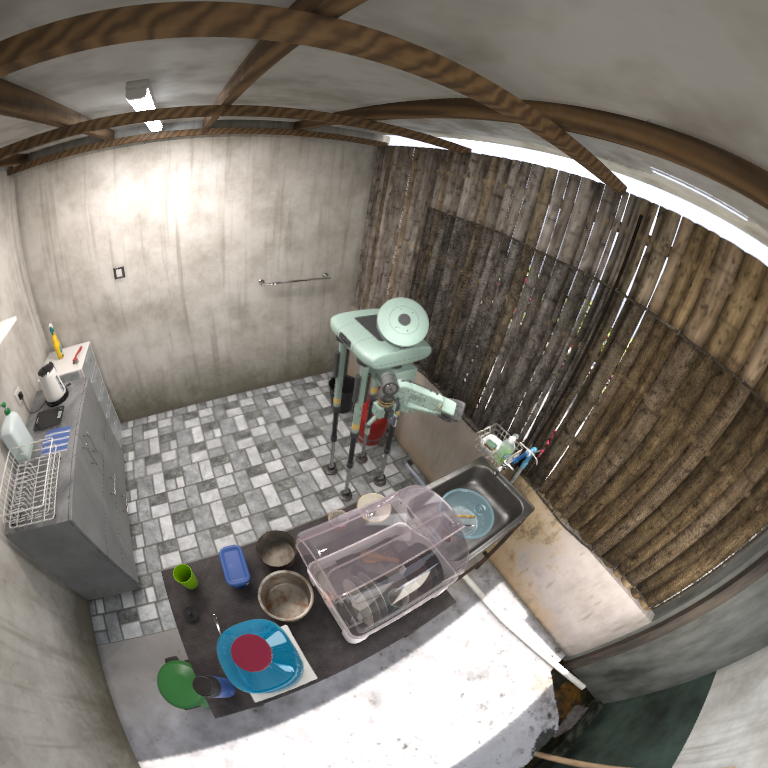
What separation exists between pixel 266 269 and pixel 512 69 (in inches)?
91.21

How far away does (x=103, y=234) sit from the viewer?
1487 mm

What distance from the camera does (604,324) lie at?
1.131 metres

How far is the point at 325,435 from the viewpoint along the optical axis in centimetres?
272.5

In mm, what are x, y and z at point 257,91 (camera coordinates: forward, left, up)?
(877, 501, 1159)

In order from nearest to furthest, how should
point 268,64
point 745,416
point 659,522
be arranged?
1. point 268,64
2. point 745,416
3. point 659,522

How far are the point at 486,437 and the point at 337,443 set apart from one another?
1.366 meters

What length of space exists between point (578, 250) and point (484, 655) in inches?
87.35

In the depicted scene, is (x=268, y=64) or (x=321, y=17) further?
(x=268, y=64)

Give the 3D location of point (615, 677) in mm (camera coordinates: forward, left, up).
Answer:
(1050, -1380, -1750)

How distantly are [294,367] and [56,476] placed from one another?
2.360m

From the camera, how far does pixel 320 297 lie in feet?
9.341

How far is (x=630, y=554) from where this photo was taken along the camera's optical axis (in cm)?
112.2

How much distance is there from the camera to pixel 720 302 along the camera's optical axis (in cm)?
69.4

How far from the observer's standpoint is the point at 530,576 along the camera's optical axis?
166.9cm

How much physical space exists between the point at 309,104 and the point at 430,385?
6.114ft

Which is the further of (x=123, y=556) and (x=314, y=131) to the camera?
(x=314, y=131)

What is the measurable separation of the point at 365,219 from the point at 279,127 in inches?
43.25

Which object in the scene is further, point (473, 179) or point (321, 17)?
point (473, 179)

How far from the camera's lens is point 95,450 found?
1.364 m

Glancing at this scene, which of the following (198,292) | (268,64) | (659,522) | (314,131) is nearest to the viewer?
(268,64)

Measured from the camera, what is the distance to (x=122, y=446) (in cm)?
213.9

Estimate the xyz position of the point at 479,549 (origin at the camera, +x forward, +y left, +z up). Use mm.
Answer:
(1277, -416, -721)
